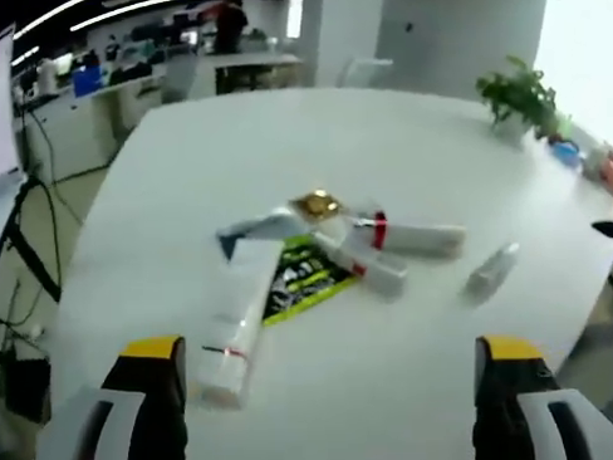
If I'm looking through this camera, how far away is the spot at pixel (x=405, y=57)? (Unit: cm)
Approx. 273.7 cm.
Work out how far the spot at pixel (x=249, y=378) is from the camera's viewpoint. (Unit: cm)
Approx. 21.2 cm.
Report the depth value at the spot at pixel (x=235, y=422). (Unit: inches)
Approx. 7.0 in.
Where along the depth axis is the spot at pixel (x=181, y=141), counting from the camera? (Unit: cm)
Approx. 58.6 cm.
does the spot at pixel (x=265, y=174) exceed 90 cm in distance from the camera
No.
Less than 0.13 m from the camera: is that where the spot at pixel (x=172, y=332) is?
No.
